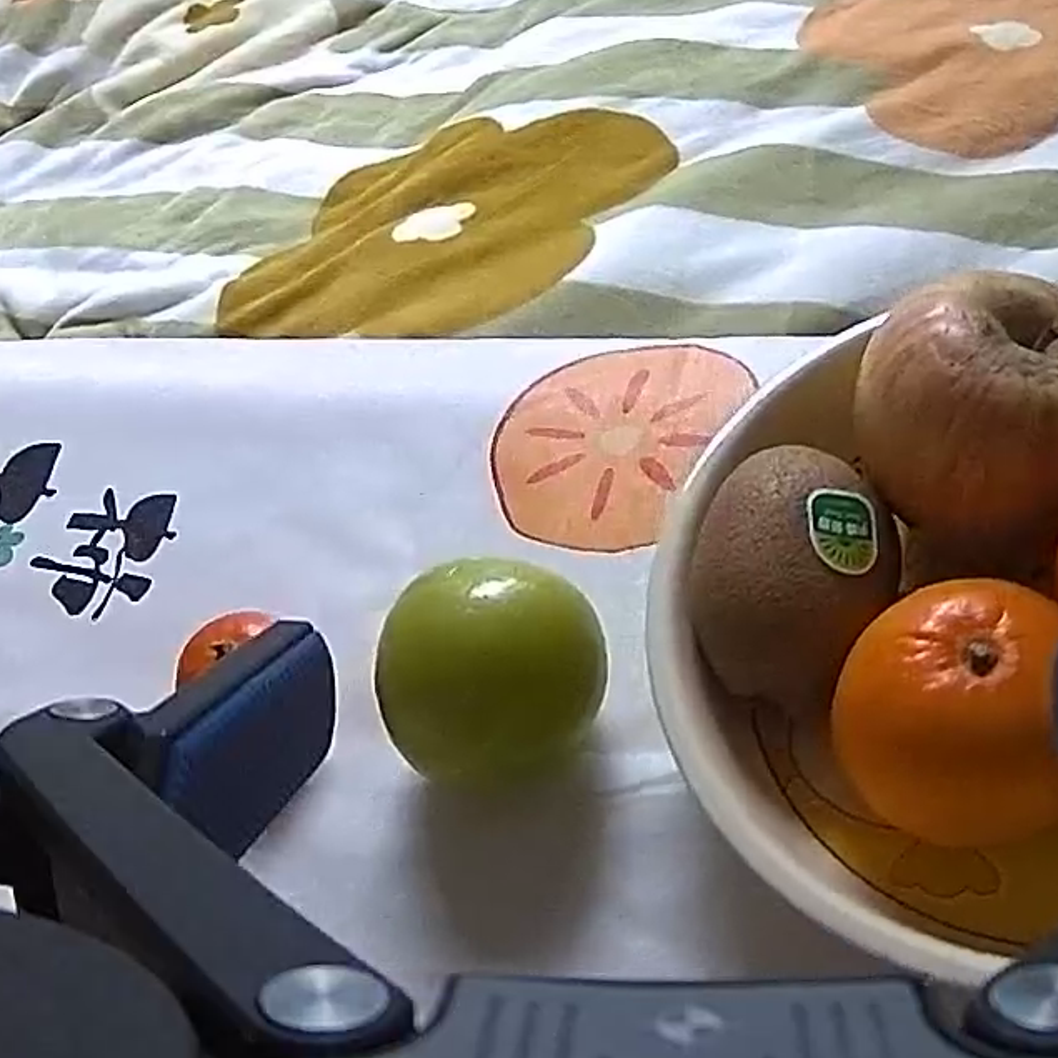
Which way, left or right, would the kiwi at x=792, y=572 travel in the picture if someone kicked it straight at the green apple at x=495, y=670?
Left

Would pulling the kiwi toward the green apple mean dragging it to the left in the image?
Yes

